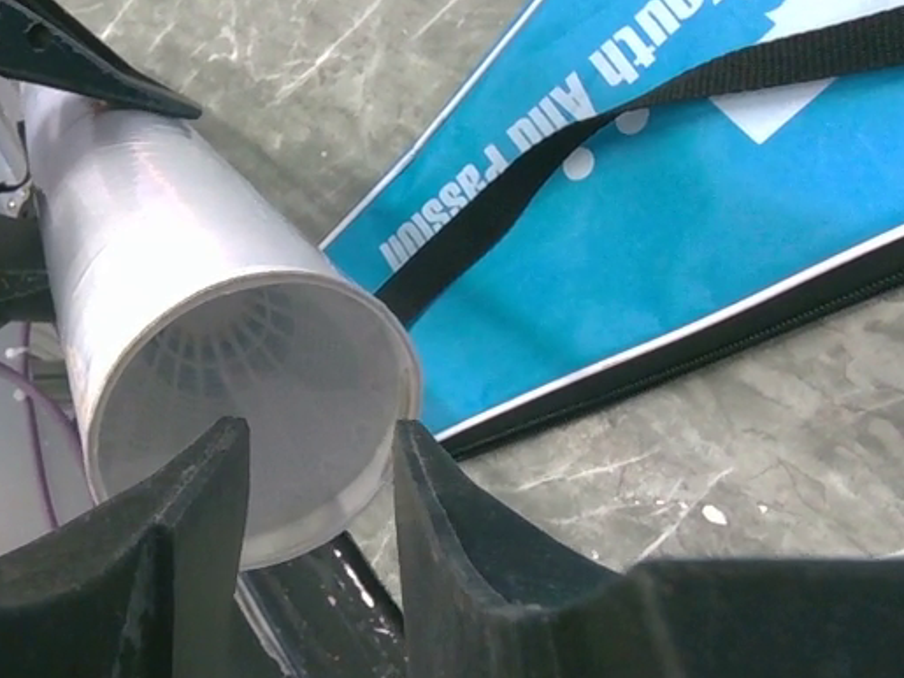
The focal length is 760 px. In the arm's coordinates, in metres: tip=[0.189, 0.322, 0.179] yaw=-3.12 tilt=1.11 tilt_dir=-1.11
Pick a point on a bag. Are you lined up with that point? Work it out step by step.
Bag: pixel (639, 209)
Where the gripper would land, going straight down: (635, 415)
Error right in the image ≈ 0.010 m
Error up in the image ≈ 0.071 m
Image right, in the arm's axes = (cos(yaw), sin(yaw)) = (cos(-3.12), sin(-3.12)) = (-1.000, -0.022)
Image up, in the arm's axes = (-sin(yaw), cos(yaw)) = (0.022, -1.000)
Move = error right × image right + error up × image up = 0.010 × (-1.000, -0.022) + 0.071 × (0.022, -1.000) = (-0.008, -0.071) m
Goal = tip + move = (0.189, 0.322) + (-0.008, -0.071) = (0.181, 0.251) m
Distance to move = √((-0.008)² + (-0.071)²) = 0.071 m
Lined up (within 0.02 m)? 0.071 ≥ 0.02, so no
